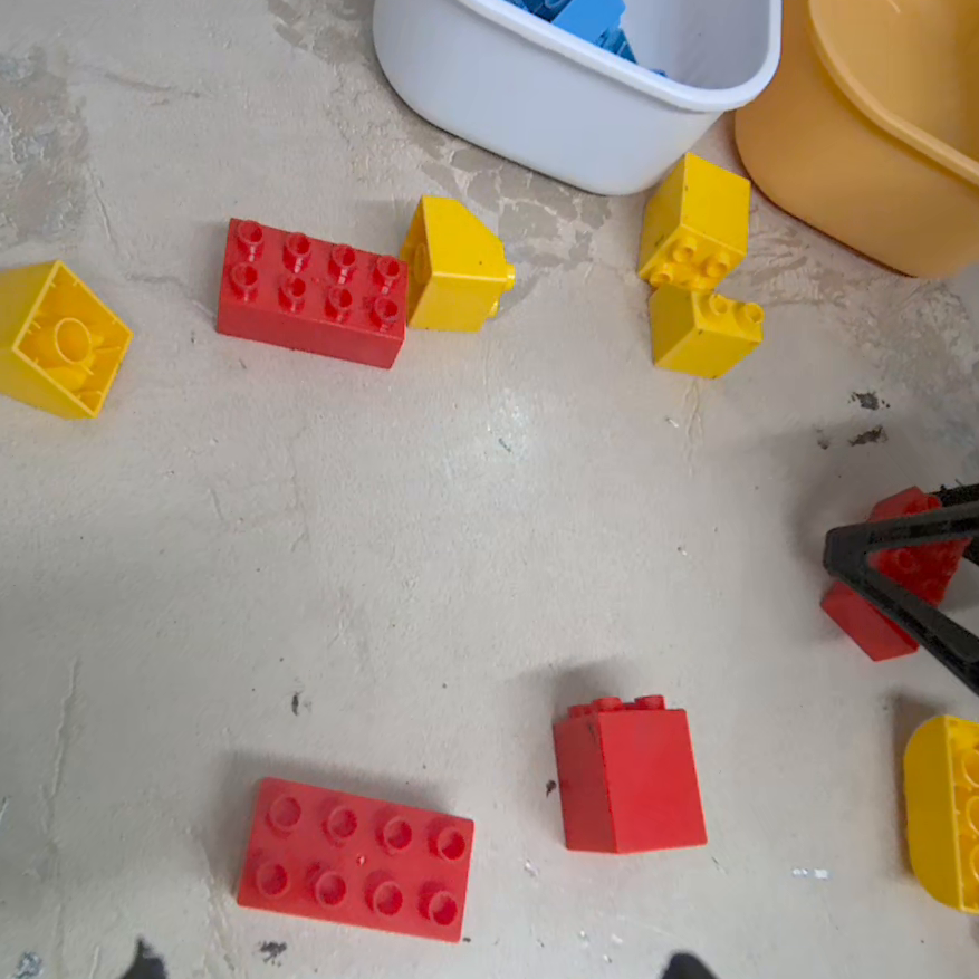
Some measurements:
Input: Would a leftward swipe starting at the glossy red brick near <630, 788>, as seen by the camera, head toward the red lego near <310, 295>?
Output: Yes.
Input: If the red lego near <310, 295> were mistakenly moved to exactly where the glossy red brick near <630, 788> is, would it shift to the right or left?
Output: Right.
